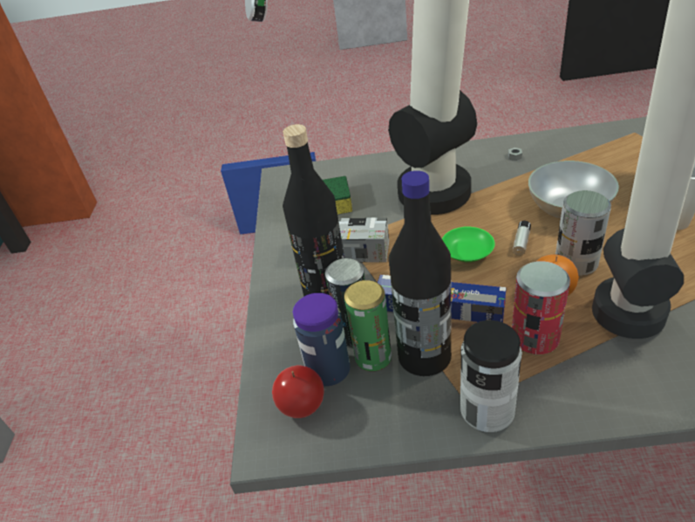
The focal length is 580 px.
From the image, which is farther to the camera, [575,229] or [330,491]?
[330,491]

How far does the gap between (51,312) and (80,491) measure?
2.537 feet

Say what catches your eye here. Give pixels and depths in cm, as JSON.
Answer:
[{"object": "jar", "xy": [489, 375], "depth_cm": 65.5}, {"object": "bottle", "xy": [310, 216], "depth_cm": 80.7}, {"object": "bowl", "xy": [468, 243], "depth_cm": 100.2}, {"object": "can", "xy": [540, 306], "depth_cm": 74.9}]

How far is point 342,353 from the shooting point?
78.9 cm

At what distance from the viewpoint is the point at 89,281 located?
216.7cm

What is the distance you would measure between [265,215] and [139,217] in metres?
1.480

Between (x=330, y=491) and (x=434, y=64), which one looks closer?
(x=434, y=64)

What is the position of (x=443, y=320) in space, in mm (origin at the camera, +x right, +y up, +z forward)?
(123, -76, 749)

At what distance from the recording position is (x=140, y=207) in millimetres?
2505

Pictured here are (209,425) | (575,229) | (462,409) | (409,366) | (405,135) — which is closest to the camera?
(462,409)

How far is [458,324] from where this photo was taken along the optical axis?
34.40 inches

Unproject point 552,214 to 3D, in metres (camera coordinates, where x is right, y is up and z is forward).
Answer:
(0.351, 0.080, 1.002)

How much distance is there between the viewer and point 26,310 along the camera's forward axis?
2.087m

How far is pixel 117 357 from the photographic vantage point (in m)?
1.861

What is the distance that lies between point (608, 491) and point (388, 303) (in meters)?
0.850

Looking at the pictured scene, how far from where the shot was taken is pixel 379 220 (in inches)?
39.44

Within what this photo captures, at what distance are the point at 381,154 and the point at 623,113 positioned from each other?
182.0 centimetres

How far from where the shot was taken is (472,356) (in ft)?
2.149
